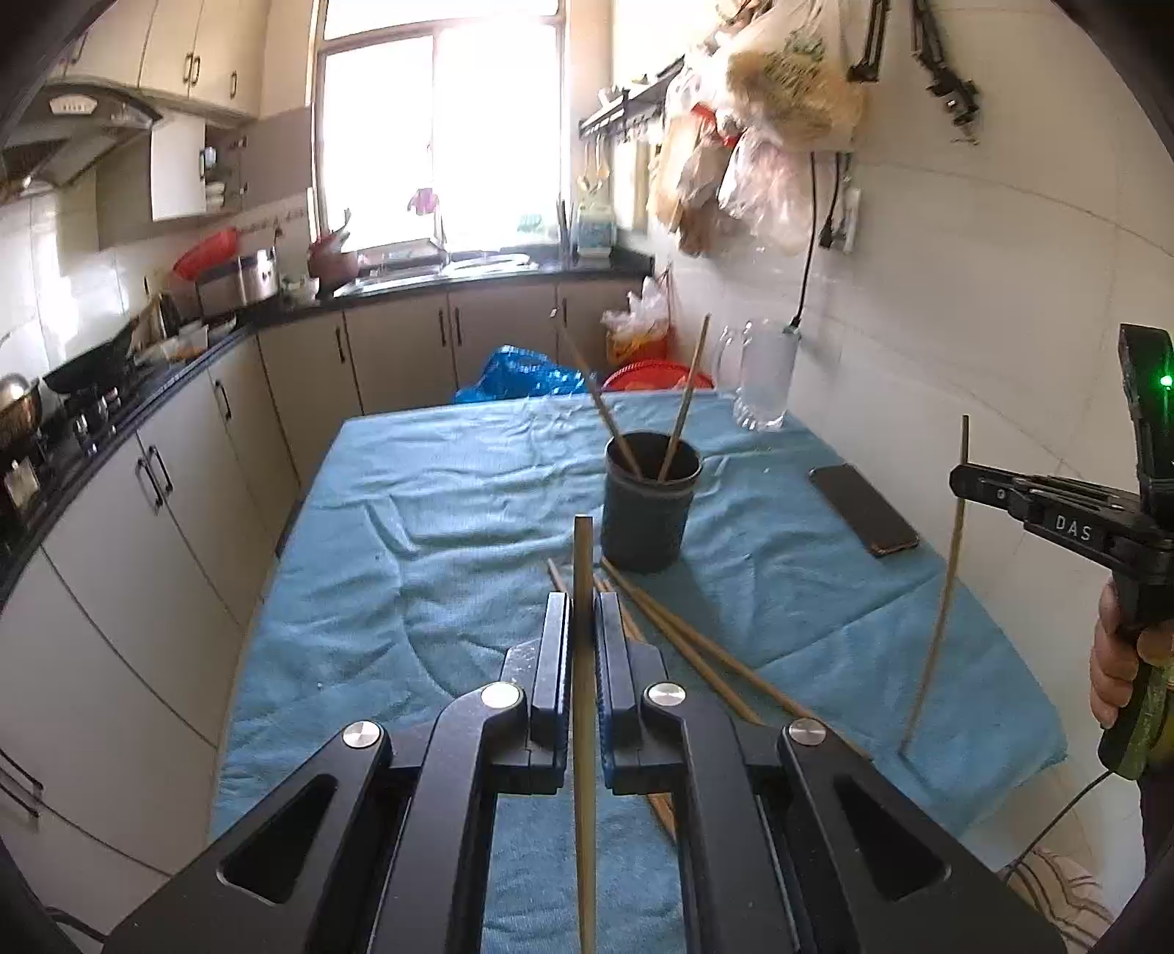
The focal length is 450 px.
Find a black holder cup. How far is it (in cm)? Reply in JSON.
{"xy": [646, 514], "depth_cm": 36.1}
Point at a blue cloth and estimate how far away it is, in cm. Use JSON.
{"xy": [434, 518], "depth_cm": 45.3}
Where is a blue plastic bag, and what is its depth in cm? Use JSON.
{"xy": [515, 372], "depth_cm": 101.1}
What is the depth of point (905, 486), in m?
0.59
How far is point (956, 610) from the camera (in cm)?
33.6
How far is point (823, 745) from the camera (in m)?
0.06
